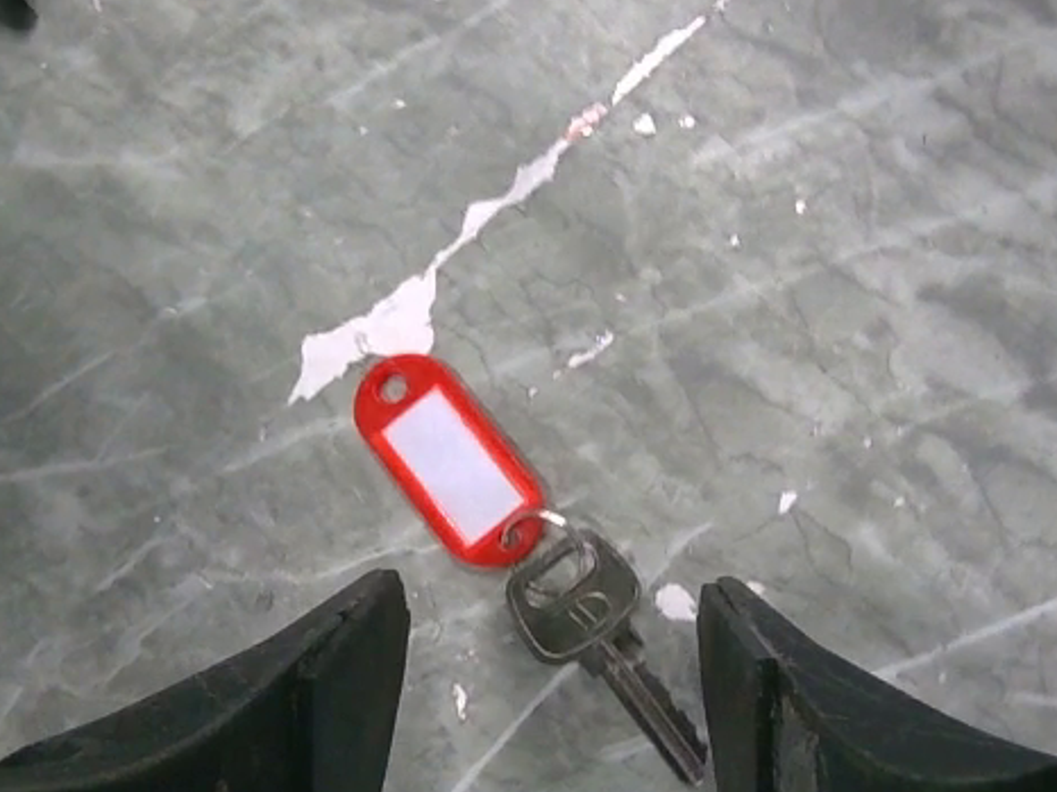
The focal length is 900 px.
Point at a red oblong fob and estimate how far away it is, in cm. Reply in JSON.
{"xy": [441, 445], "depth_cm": 17.6}
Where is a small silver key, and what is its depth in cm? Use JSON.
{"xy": [577, 616], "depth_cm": 17.3}
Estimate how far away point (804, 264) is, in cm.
17.4
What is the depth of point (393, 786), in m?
0.18
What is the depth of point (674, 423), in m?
0.17
